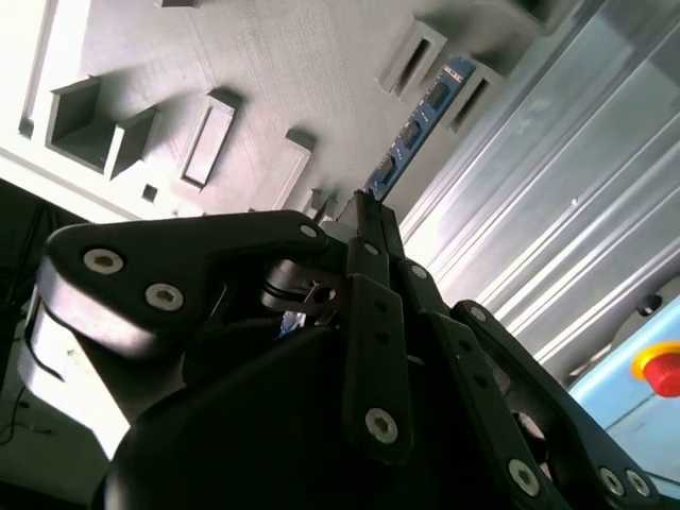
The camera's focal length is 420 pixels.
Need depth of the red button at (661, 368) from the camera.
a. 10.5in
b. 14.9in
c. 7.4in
a.
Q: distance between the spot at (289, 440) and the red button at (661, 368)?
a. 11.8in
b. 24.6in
a.
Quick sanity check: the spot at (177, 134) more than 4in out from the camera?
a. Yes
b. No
a.
